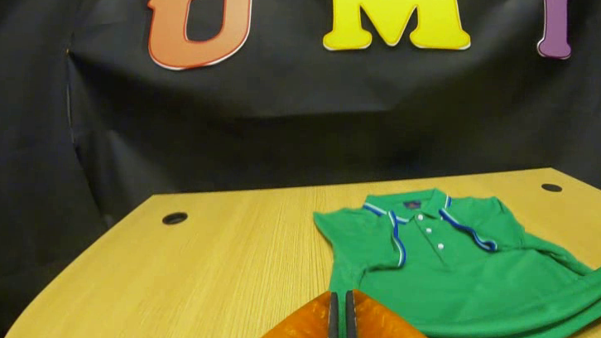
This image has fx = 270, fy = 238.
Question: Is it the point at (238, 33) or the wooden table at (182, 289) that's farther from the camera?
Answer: point at (238, 33)

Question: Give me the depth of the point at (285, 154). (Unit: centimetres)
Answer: 64

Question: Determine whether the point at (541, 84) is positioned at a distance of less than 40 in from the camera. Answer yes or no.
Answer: Yes.

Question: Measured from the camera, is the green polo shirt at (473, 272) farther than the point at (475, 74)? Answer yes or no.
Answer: No.

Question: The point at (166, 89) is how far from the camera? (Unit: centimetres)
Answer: 59

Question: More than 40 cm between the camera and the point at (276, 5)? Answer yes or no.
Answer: Yes.

